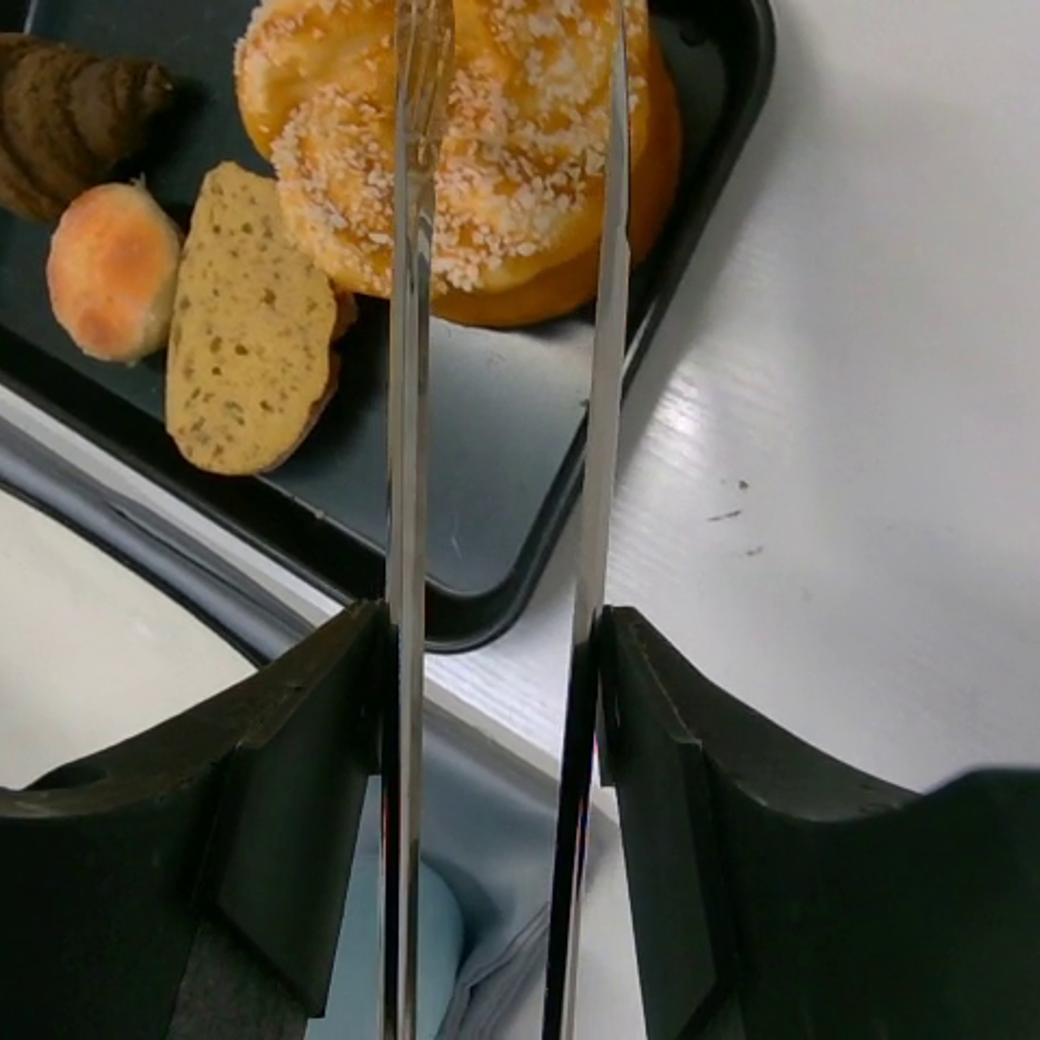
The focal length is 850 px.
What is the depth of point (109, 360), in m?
0.37
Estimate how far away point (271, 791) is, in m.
0.09
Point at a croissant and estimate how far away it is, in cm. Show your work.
Position in the image: (46, 118)
Edge pixels: (35, 219), (72, 48)
Span in pixels = sqrt((72 - 35)**2 + (219 - 48)**2) = 175 px
True span ~ 6.7 cm
Distance from the camera = focal length * true span / span in pixels = 850 * 6.7 / 175 = 32.5 cm
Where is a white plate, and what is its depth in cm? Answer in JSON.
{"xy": [61, 655], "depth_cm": 38.0}
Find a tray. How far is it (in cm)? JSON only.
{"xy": [510, 391], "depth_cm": 30.2}
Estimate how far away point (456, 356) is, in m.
0.31
